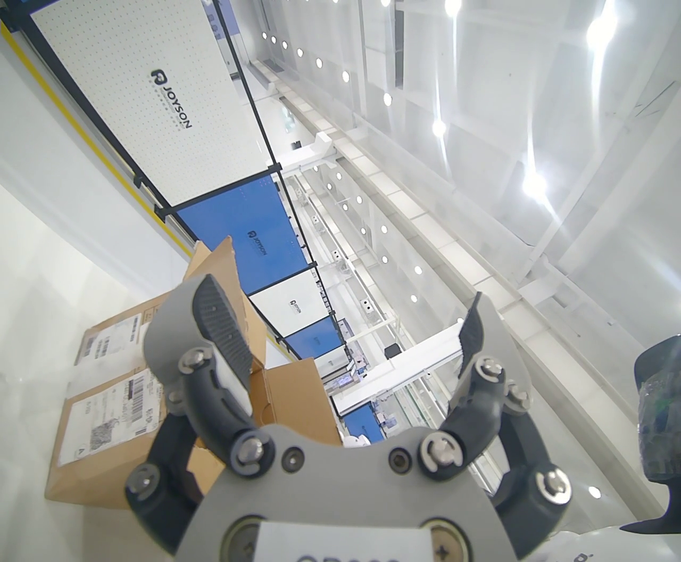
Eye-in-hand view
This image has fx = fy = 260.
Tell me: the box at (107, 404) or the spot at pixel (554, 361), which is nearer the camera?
The box at (107, 404).

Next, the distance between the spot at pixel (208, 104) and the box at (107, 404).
232.4 cm.

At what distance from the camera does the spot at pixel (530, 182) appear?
387.7 cm.

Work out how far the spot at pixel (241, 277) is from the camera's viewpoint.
326.9 cm.

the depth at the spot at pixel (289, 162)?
725.0 cm.

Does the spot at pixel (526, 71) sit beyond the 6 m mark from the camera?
No.

